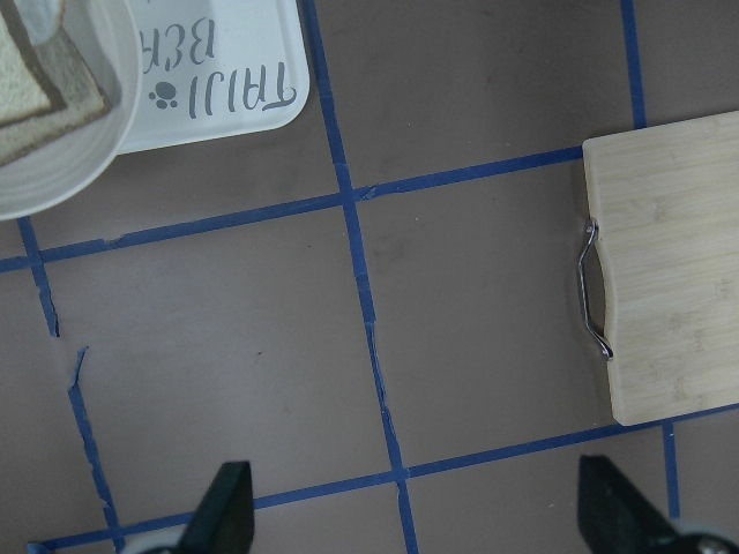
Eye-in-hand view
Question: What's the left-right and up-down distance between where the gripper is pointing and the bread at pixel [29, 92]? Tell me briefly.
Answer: Move the gripper 21.3 cm left and 14.8 cm up.

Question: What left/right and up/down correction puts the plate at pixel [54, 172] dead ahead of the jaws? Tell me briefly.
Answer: It needs 23.0 cm left and 10.6 cm up.

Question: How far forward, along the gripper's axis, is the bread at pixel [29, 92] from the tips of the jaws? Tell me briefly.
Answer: Roughly 16.9 cm.

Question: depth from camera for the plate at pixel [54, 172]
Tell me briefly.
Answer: The plate at pixel [54, 172] sits about 36.8 cm away.

